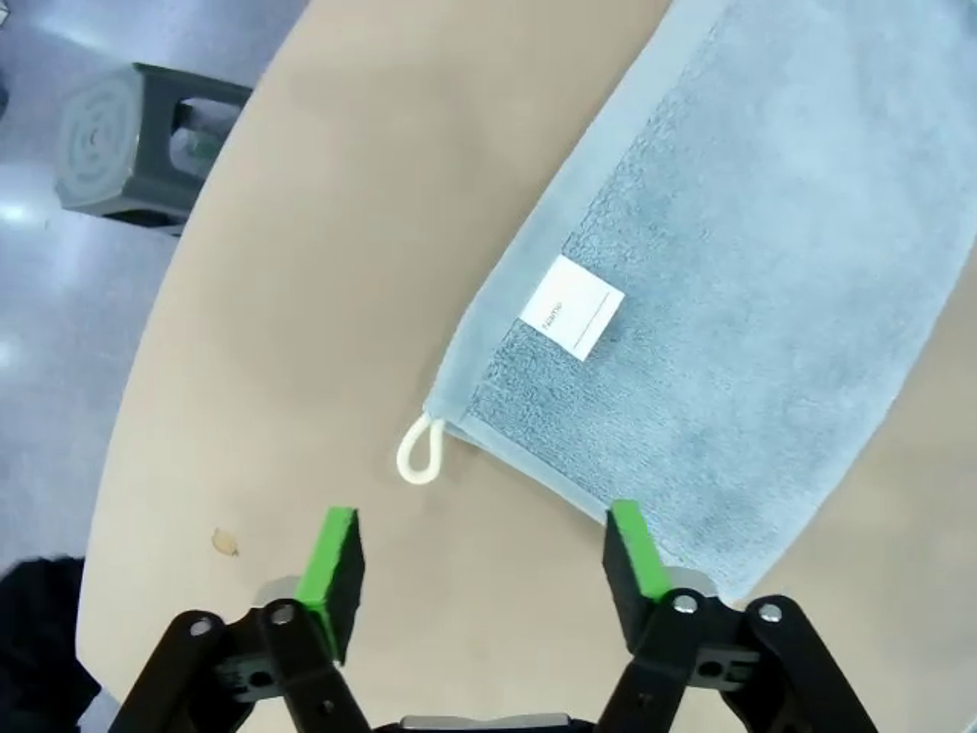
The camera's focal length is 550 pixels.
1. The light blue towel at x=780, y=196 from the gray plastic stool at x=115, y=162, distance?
approx. 39.0 inches
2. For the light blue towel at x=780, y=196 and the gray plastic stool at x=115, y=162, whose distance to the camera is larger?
the gray plastic stool
